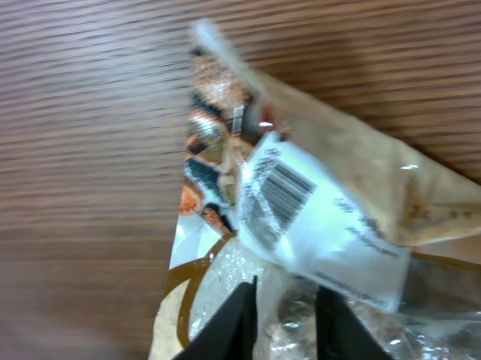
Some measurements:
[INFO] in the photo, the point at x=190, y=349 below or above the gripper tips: below
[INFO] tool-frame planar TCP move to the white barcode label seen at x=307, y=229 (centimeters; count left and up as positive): -0.6, 2.0
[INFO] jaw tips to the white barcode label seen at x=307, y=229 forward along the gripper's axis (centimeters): 0.5
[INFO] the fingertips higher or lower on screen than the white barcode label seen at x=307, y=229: lower
